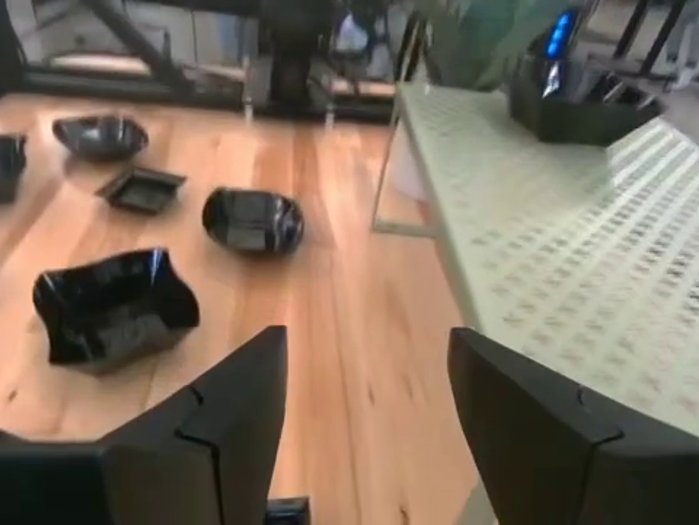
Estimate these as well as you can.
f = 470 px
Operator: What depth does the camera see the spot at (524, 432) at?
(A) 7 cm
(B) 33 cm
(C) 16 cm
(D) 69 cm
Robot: (A) 7 cm
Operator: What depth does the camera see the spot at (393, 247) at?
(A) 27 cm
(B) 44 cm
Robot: (B) 44 cm
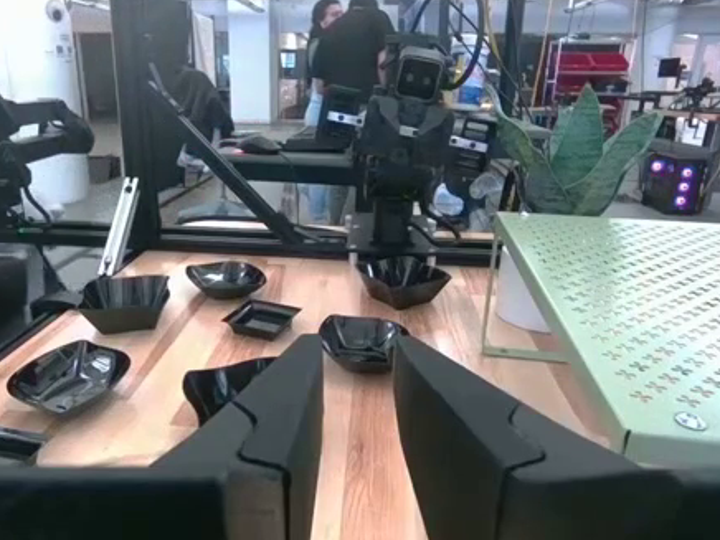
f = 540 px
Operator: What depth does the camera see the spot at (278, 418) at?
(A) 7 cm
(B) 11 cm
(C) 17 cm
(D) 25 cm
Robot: (A) 7 cm
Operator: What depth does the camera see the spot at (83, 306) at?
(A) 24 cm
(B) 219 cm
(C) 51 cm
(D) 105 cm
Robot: (C) 51 cm
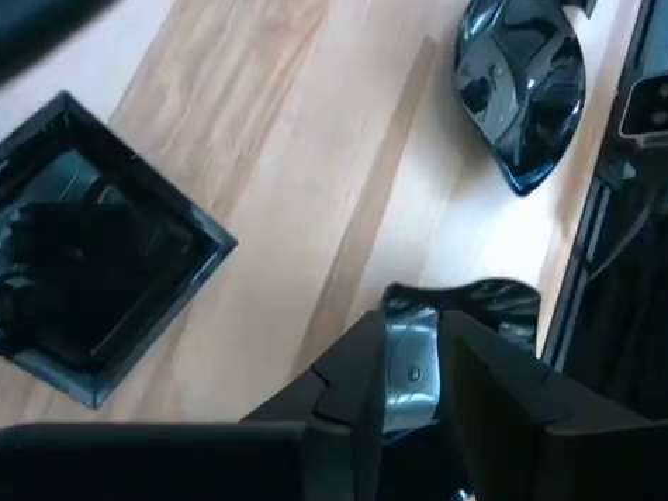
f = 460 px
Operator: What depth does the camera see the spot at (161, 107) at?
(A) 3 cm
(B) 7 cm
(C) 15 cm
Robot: (C) 15 cm
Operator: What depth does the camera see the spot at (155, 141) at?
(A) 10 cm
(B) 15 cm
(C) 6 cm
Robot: (B) 15 cm
